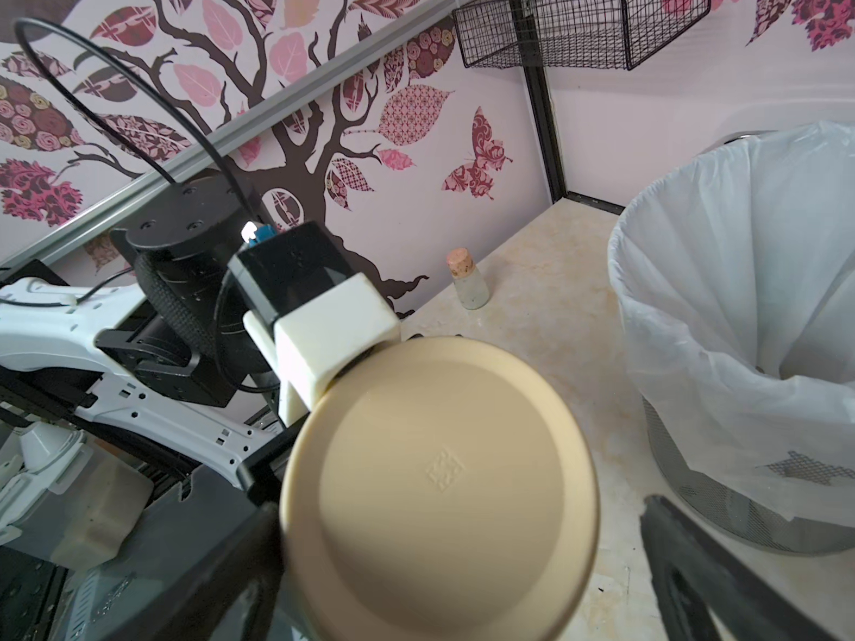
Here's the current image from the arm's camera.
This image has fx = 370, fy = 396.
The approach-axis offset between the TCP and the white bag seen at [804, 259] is 26.8 centimetres.
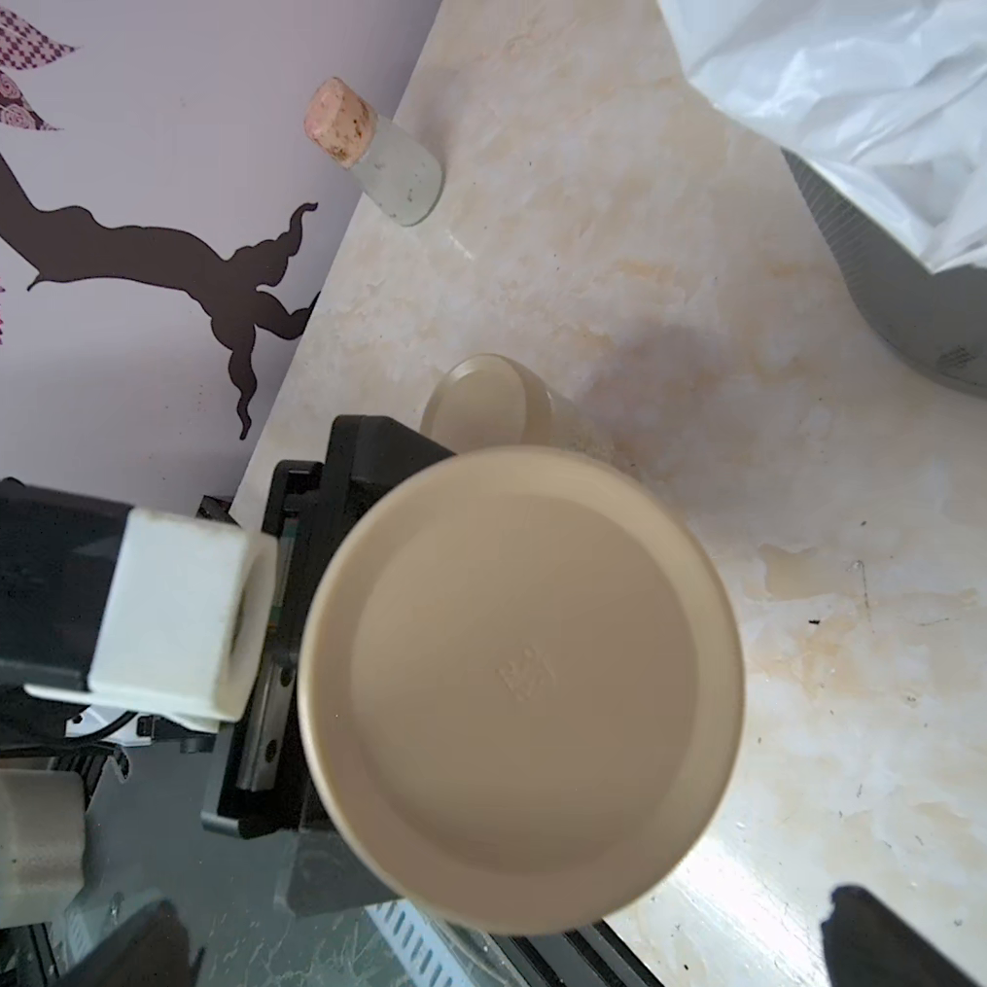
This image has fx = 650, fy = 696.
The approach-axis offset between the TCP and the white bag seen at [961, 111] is 9.3 centimetres.
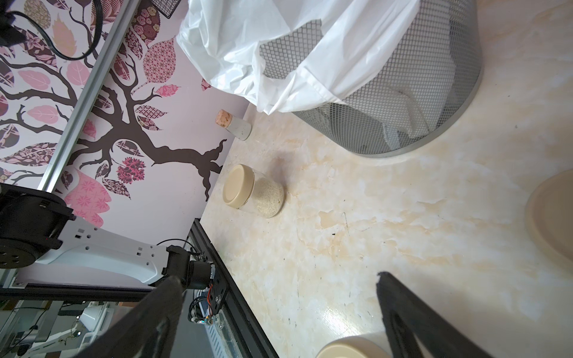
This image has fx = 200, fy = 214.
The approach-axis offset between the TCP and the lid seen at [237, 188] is 26.7 centimetres.
